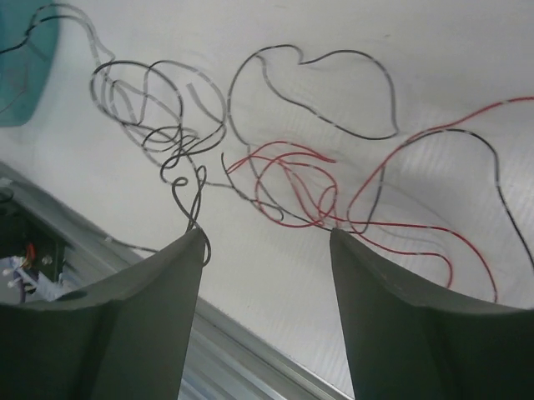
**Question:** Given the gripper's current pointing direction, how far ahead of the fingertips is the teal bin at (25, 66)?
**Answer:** 0.292 m.

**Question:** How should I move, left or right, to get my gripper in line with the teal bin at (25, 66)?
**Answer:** Left.

